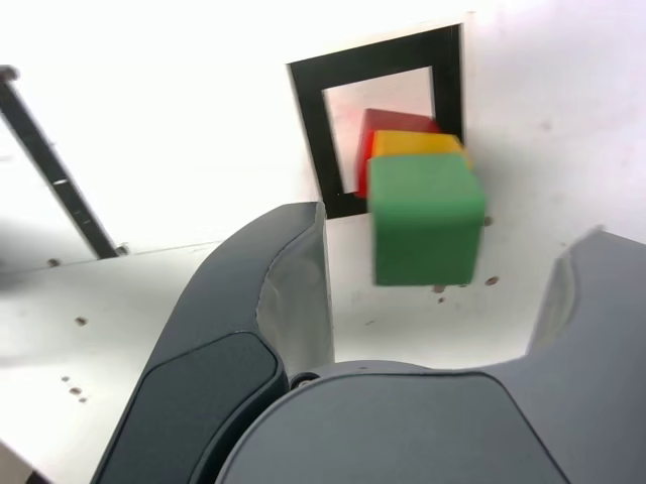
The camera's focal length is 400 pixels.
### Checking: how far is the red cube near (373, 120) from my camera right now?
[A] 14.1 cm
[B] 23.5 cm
B

